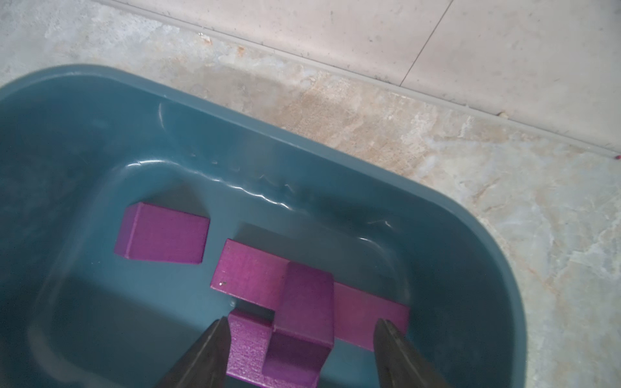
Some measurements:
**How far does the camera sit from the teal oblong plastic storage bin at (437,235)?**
Approximately 4.4 in

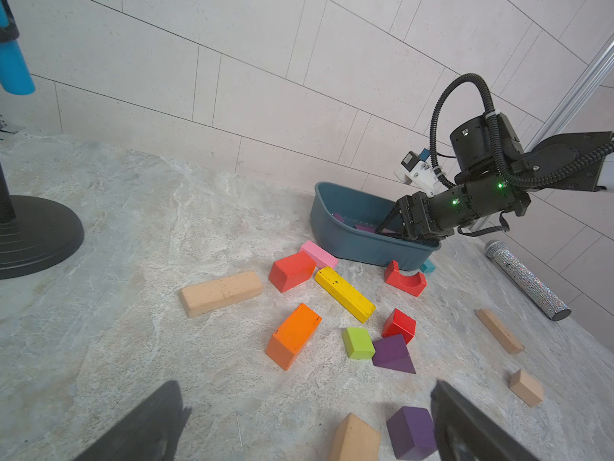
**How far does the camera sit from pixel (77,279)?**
Approximately 10.4 in

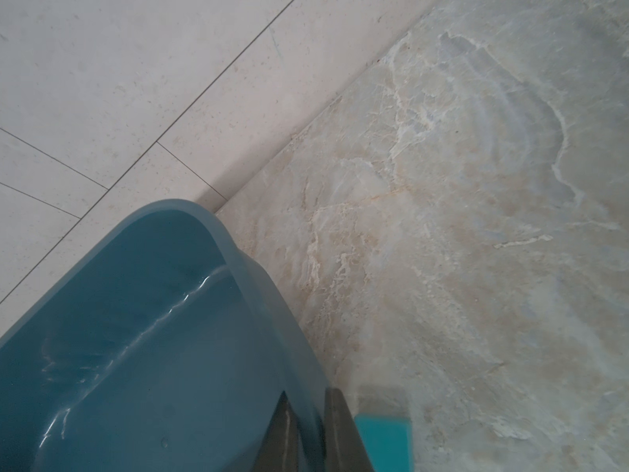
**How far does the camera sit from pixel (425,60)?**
Approximately 9.0 in

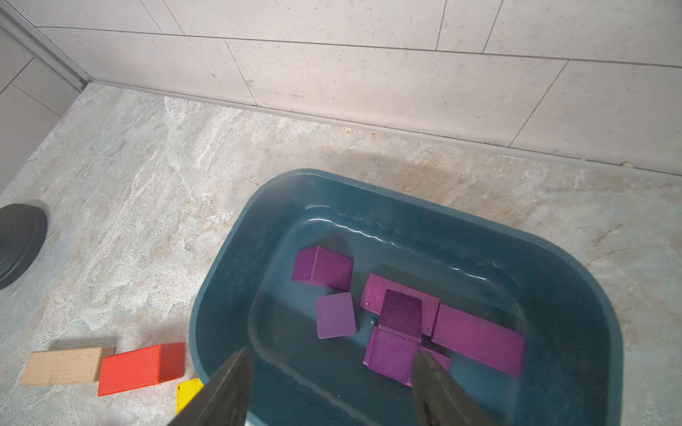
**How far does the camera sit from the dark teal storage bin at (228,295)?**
Approximately 8.2 in

